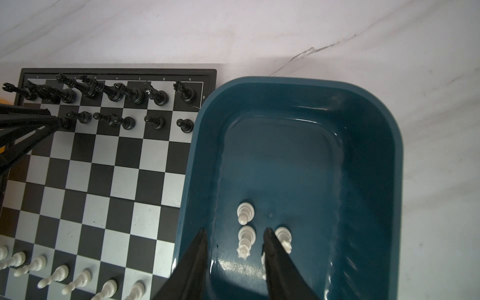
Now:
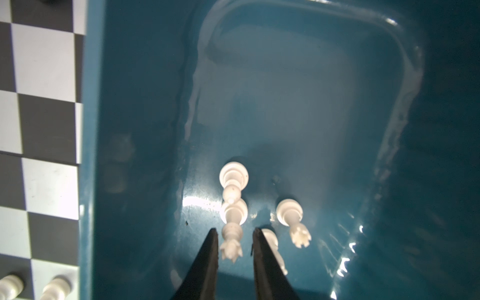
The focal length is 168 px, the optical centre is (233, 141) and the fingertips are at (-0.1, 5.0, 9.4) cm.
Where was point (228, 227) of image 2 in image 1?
[243, 241]
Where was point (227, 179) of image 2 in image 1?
[241, 211]
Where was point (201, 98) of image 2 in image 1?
[225, 166]
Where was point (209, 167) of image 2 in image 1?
[230, 206]
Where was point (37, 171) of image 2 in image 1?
[140, 210]
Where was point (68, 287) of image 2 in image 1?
[143, 289]
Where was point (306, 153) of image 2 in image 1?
[288, 197]
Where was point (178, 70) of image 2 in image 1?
[214, 154]
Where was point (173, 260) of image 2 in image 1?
[210, 281]
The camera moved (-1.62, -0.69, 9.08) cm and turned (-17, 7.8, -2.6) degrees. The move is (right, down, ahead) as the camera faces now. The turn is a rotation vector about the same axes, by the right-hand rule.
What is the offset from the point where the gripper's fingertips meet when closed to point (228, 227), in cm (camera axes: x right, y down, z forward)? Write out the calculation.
Same point in image 1: (243, 241)
Lens distortion: small, but non-square pixels can throw off triangulation
Depth by eye ≈ 9.8 cm
Right of the camera ≈ -0.3 cm
Down from the camera ≈ 4.7 cm
From the fingertips = (right, down, depth) - fingertips = (-0.3, 4.7, 9.8) - (-0.1, 5.0, 9.4) = (-0.2, -0.3, 0.4) cm
Between the fingers? yes
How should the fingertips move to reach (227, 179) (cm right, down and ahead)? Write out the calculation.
Same point in image 1: (241, 211)
Lens distortion: small, but non-square pixels can throw off triangulation
Depth by eye ≈ 11.0 cm
Right of the camera ≈ -0.4 cm
Down from the camera ≈ 2.3 cm
From the fingertips = (right, down, depth) - fingertips = (-0.4, 2.3, 11.0) - (-0.1, 5.0, 9.4) = (-0.3, -2.7, 1.6) cm
Between the fingers? no
